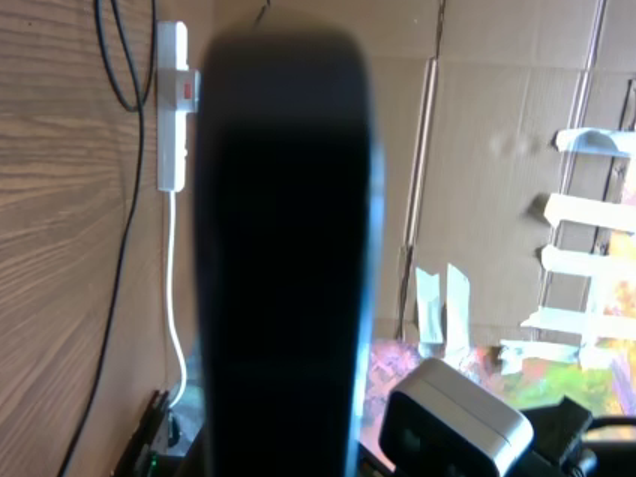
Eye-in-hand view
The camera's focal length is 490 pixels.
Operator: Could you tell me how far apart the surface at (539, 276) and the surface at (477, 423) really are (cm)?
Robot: 106.1 cm.
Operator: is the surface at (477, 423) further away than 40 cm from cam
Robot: No.
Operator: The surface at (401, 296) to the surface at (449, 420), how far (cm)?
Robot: 96.4 cm.
